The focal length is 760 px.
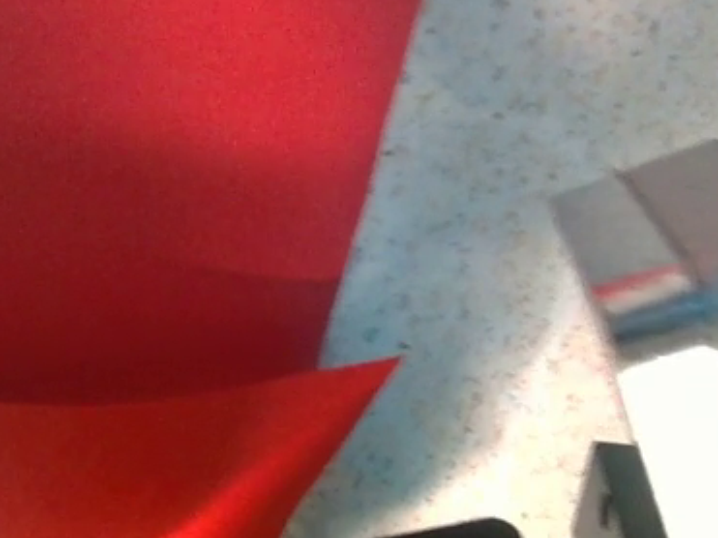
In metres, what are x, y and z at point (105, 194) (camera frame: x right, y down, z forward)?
(-0.031, -0.009, 0.089)

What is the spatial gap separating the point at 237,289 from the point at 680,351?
0.062 metres

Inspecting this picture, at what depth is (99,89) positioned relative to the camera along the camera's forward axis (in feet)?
0.278

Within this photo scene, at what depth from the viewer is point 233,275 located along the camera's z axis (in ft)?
0.361

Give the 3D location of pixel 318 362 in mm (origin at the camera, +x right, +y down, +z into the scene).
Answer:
(-7, 17, 132)

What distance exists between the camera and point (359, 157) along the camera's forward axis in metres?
0.124

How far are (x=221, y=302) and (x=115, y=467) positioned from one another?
0.028 meters

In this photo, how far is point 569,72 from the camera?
0.555 ft

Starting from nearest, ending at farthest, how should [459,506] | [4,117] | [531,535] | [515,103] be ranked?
[4,117], [515,103], [459,506], [531,535]

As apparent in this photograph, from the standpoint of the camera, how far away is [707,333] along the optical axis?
72mm

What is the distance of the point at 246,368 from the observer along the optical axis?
4.67 inches

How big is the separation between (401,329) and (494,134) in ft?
0.140

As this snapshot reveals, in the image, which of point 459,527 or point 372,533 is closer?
point 459,527

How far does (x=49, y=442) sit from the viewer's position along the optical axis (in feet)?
0.291

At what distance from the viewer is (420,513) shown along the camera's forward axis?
0.183 meters

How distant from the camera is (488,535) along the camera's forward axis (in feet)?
0.424

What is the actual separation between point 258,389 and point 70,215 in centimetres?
4.5

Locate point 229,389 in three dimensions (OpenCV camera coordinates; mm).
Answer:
(-20, 19, 115)

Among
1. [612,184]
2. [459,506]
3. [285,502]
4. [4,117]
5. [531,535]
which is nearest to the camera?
[4,117]

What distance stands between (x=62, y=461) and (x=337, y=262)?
56 mm

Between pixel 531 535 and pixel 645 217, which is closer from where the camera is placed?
pixel 645 217

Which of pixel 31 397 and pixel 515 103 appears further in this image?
pixel 515 103
